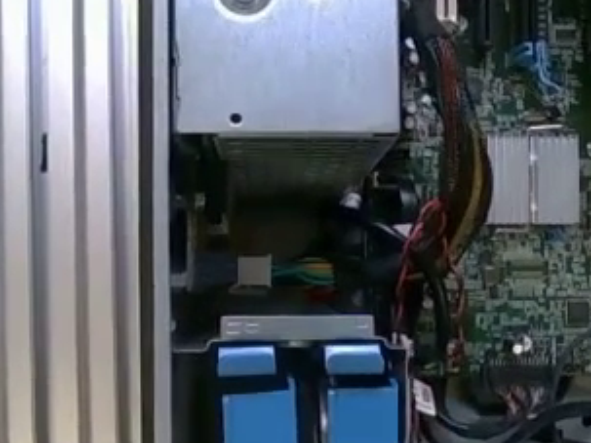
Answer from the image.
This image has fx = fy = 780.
Question: In the actual world, the spot at (396, 116) is how far from the spot at (242, 26) in mm? No need to be exact.
Answer: 49

Question: Work out how far the spot at (352, 137) is from the camera's viewpoint. In mm, please. No need to be exact.
Answer: 219

Question: Give me the depth of the spot at (242, 26). In mm, please. No need to be exact.
Answer: 219

